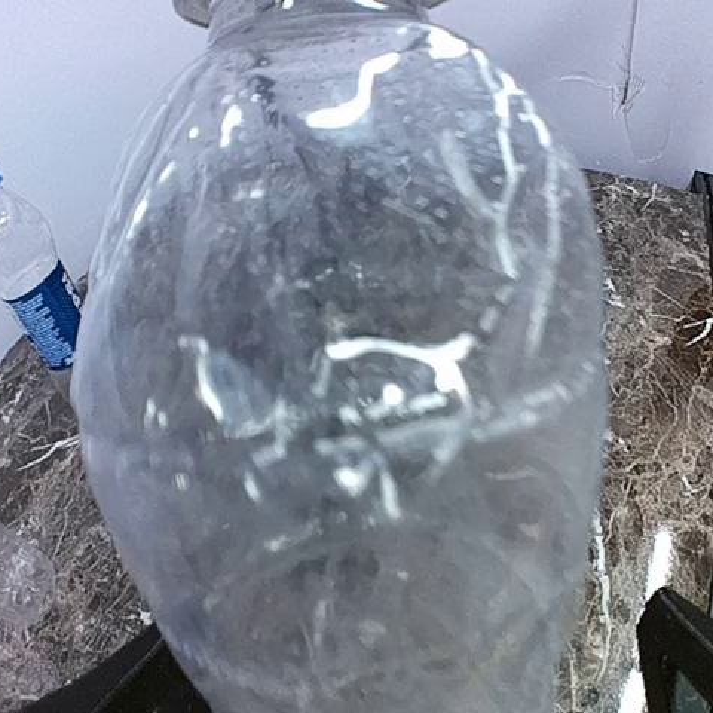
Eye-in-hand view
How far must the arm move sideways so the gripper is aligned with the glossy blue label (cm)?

left 27.2

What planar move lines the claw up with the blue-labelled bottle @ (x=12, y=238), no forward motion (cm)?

left 27.9; up 5.5

